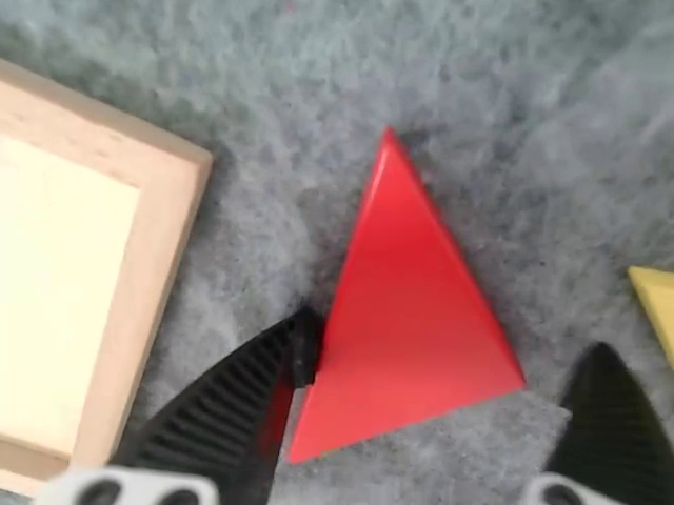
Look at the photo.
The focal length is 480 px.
**How far away from the viewer does the red triangle @ x=411, y=317 sit, in centimetres? Tell me briefly.**
The depth is 11 centimeters.

**Figure out the depth difference between the surface at x=258, y=269 and the closer surface at x=667, y=133
I need it in centimetres. Tell me briefly.**
About 2 centimeters.

**Camera-to-surface at x=512, y=287 range, in centimetres? Tell me briefly.**
The surface at x=512, y=287 sits about 11 centimeters away.

**depth of the surface at x=251, y=102
I need it in centimetres. Tell me briefly.**
9 centimeters, roughly.

**How far from the camera would you say the surface at x=455, y=148 is, in centimetres? Tell me briefly.**
Close to 10 centimeters.

